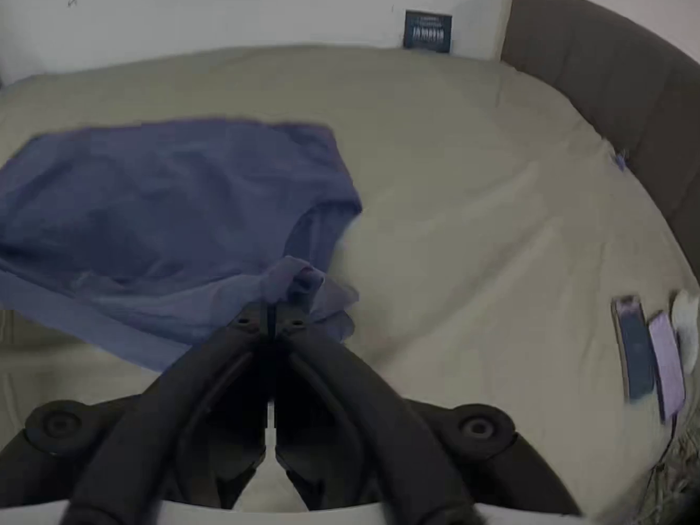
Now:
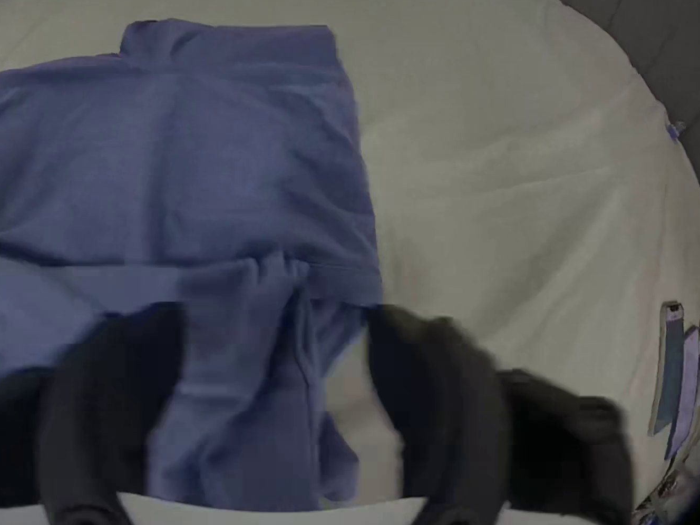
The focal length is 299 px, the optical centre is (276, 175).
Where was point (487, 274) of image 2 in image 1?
[425, 305]
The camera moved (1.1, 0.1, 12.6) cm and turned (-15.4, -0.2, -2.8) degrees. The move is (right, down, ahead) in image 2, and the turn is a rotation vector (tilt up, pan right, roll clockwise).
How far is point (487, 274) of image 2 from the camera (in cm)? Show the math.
Same point in image 1: (425, 305)
Lens distortion: too large to triangulate
Depth ≈ 14.8 cm
